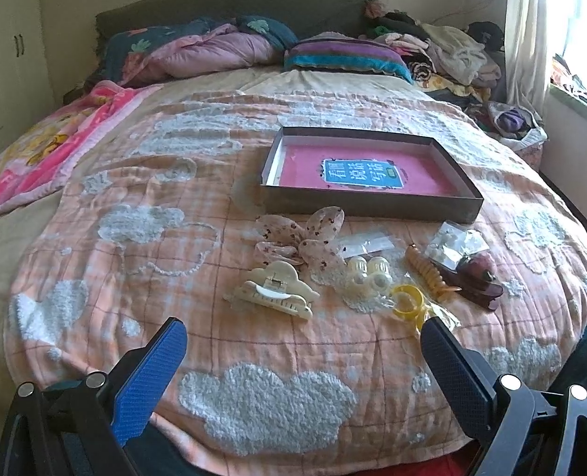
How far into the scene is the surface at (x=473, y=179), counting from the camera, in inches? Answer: roughly 18 inches
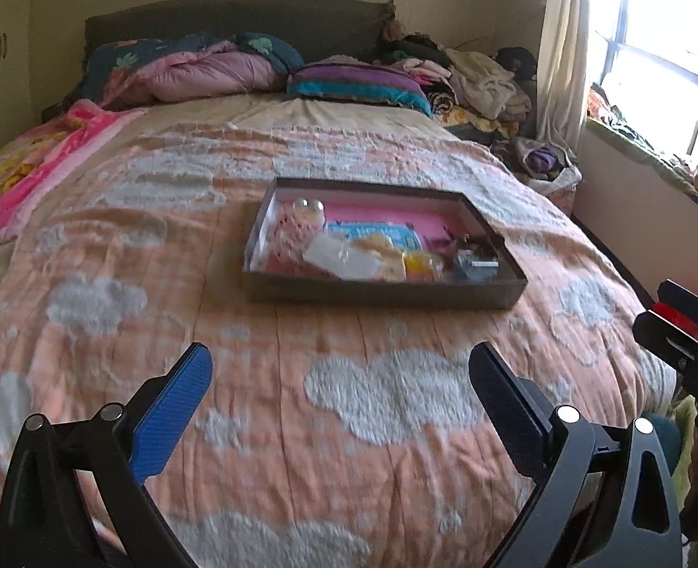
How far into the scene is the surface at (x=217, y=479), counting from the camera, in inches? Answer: roughly 7 inches
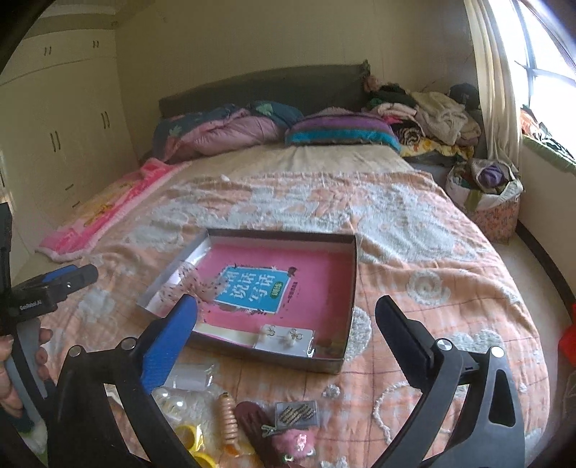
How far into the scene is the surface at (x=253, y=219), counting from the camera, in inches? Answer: roughly 20 inches
